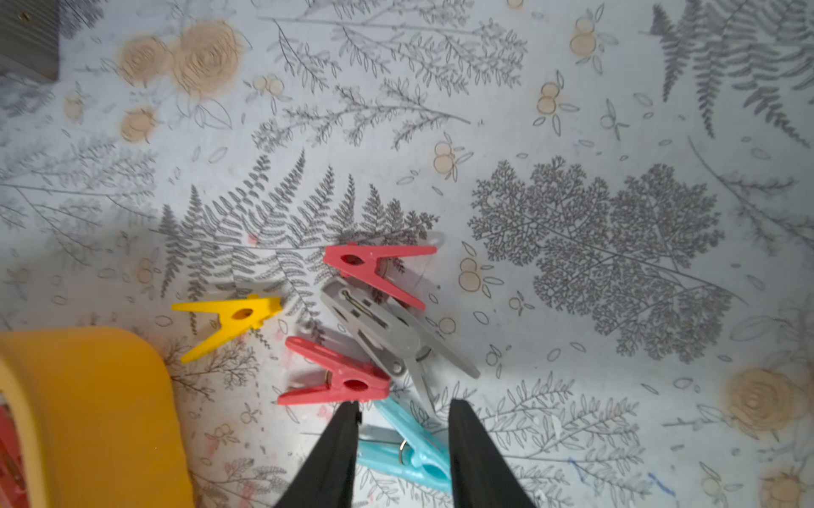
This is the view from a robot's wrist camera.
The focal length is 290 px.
Which way along the image's horizontal axis does the teal clothespin at [414, 449] need to go to meet the storage box at [87, 396]? Reply with left or right.
Answer:
left
Based on this camera view, which vertical direction (down or up) decreases the gripper's distance from the teal clothespin at [414, 449]?
Answer:
down
